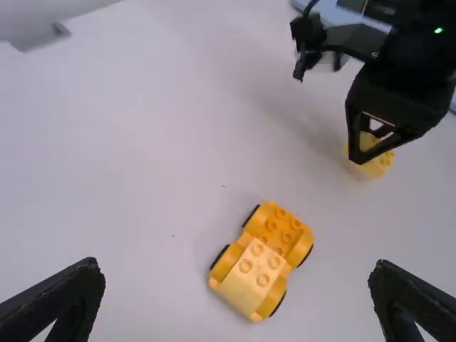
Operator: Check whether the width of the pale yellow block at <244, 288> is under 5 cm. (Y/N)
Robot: Y
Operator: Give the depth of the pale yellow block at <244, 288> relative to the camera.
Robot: Depth: 0.206 m.
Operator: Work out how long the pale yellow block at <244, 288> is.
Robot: Estimated 0.051 m.
